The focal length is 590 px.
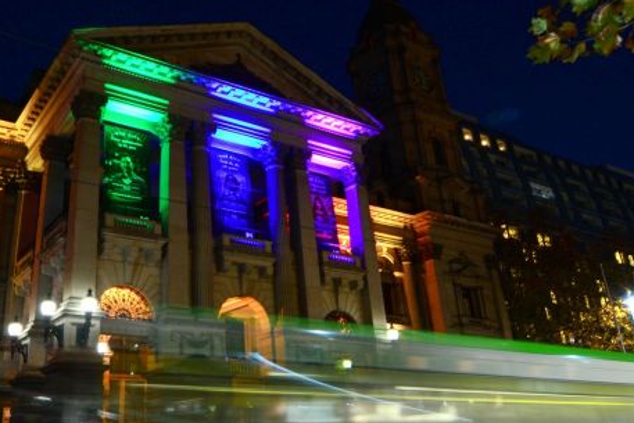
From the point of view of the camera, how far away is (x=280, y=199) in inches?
1139

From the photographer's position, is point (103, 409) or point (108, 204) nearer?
point (103, 409)

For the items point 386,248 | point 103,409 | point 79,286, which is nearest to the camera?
point 103,409

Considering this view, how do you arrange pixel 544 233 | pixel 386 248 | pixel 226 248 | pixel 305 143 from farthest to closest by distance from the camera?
pixel 544 233 > pixel 386 248 > pixel 305 143 > pixel 226 248

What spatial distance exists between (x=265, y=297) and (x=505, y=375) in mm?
16427

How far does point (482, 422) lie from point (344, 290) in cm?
1910

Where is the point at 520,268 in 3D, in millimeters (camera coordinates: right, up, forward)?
(14264, -4042, 46572)

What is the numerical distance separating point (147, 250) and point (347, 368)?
15.8 metres

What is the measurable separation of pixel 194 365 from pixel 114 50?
1911cm

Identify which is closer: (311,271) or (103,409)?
(103,409)

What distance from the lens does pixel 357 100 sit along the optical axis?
48626mm

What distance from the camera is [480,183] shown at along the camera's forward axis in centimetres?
7179

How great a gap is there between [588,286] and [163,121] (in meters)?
33.2

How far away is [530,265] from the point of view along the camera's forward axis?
46.4 metres

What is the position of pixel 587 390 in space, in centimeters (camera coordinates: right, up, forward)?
(490, -333, 1234)

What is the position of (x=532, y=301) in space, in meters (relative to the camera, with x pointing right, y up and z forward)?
(14.50, -6.22, 45.10)

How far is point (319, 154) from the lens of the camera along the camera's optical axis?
3216cm

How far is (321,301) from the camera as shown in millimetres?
27846

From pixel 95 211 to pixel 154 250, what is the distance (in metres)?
3.08

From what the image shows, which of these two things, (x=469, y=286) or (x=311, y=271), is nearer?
(x=311, y=271)

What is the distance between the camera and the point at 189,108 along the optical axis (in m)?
27.0

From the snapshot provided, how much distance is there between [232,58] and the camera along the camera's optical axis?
1174 inches

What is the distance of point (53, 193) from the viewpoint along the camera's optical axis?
2508 centimetres
